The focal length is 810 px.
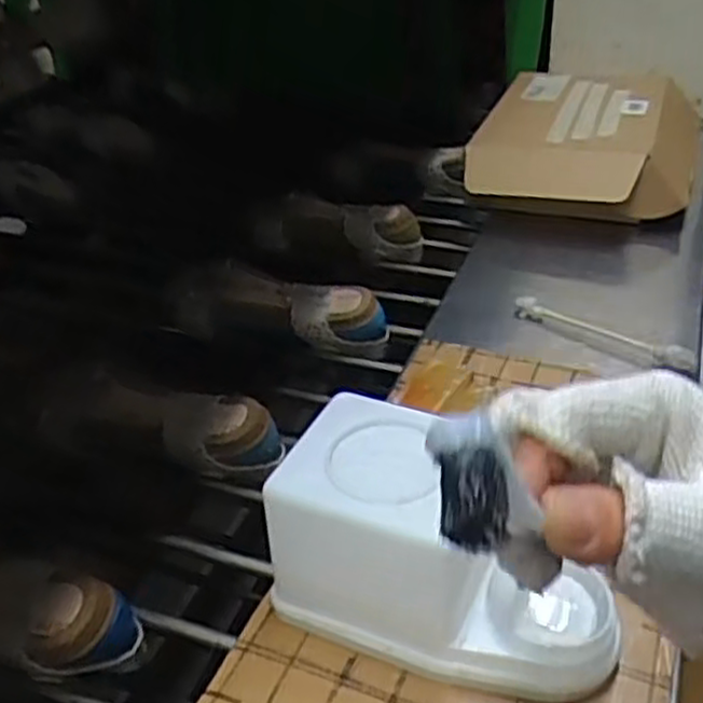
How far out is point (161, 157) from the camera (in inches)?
48.62

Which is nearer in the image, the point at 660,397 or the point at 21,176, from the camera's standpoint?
the point at 660,397

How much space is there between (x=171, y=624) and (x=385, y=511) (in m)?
0.216

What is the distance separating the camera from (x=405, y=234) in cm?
94.0

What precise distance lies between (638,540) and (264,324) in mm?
615

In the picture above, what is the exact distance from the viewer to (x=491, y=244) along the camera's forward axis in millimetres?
876

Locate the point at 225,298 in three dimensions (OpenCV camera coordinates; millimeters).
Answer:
(-124, -53, 802)

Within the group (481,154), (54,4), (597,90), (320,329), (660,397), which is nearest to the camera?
(660,397)

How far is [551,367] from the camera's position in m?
0.694

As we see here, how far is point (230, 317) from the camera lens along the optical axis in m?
0.805

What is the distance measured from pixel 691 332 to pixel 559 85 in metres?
0.512

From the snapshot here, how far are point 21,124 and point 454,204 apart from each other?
81.1 centimetres

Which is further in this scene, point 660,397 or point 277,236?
point 277,236

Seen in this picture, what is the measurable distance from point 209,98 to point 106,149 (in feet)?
0.877

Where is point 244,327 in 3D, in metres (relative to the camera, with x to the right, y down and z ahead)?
(-0.107, -0.024, 0.808)

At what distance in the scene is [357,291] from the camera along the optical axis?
792 millimetres

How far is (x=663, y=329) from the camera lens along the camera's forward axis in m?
0.745

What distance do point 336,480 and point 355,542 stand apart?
36 mm

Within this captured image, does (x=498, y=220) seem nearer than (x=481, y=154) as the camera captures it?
No

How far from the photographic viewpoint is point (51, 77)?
1506 mm

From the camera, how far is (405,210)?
0.966m

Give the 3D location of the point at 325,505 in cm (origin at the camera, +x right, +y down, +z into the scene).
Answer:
(-1.3, 7.8, 41.4)

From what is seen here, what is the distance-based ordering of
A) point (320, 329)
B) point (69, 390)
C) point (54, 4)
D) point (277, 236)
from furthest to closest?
1. point (54, 4)
2. point (277, 236)
3. point (320, 329)
4. point (69, 390)
